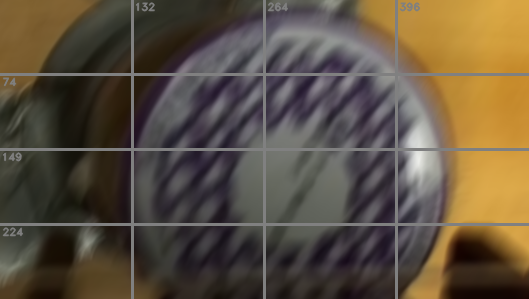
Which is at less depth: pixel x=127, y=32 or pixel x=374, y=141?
pixel x=374, y=141
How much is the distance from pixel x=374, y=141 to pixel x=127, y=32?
about 11.9 cm
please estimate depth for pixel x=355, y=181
about 15.2 cm
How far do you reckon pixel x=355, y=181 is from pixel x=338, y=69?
about 2.4 cm
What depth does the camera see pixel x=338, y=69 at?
about 14.8 cm
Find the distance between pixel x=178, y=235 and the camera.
about 14.0 cm
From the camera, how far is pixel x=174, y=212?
about 13.9 cm
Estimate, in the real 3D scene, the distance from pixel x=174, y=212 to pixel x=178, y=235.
about 0.5 cm
